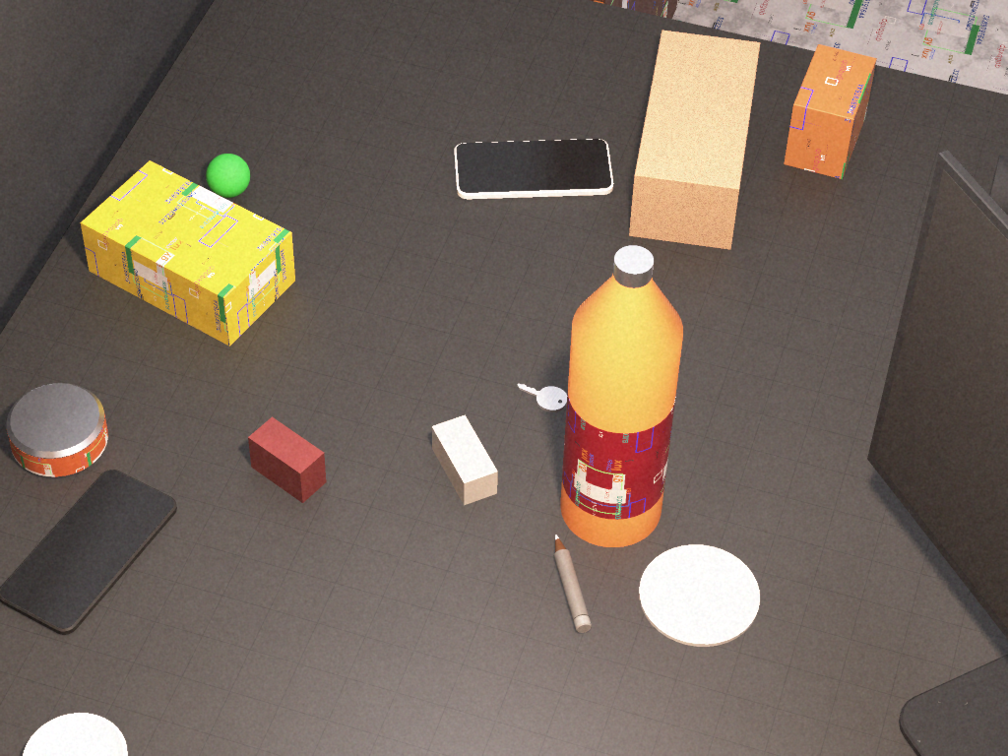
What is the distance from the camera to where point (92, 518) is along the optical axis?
188.1 cm

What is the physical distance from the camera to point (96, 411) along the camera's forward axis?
6.308 feet

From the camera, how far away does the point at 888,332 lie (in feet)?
6.722

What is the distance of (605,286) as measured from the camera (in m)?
1.700

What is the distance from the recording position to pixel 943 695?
1.780m

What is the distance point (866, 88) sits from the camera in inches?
84.98

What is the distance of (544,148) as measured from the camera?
2.189 metres

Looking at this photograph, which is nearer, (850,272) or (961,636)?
(961,636)

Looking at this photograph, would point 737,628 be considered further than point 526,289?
No

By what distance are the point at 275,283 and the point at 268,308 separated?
0.085ft

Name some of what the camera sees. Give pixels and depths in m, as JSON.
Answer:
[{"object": "can", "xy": [57, 429], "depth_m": 1.909}, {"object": "marker", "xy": [571, 588], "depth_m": 1.837}]

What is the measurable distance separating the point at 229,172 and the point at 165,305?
0.159m

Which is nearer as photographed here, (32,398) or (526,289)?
(32,398)

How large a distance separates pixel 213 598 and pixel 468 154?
1.870ft

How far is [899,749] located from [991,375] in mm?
338

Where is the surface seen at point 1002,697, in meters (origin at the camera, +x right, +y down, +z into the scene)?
(0.404, 0.259, 1.780)

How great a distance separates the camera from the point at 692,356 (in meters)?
2.024

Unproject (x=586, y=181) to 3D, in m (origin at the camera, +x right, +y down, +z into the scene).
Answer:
(0.081, -0.193, 2.159)
